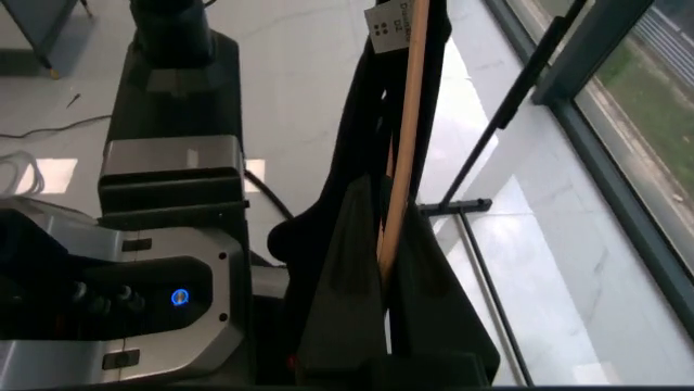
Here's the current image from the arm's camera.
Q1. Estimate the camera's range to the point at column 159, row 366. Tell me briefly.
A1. 11.6 inches from the camera.

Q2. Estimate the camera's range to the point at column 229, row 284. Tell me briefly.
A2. 12.8 inches from the camera.

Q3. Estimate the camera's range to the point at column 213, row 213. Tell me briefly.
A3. 14.1 inches from the camera.

